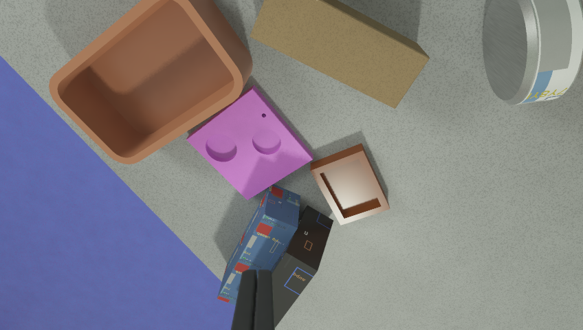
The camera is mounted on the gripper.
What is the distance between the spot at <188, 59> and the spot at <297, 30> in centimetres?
Approximately 11 cm.
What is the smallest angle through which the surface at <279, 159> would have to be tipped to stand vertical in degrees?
Approximately 90 degrees.
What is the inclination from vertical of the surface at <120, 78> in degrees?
Approximately 90 degrees.
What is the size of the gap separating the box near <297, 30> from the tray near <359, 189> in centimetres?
Approximately 6 cm.
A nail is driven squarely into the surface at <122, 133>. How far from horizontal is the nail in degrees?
Approximately 0 degrees.
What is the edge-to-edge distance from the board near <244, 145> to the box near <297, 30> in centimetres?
Approximately 5 cm.
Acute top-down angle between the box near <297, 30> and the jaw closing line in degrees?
Approximately 26 degrees.
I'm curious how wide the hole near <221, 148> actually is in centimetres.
Approximately 3 cm.
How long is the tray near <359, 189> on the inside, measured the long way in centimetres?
Approximately 6 cm.
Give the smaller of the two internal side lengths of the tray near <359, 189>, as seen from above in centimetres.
Approximately 4 cm.
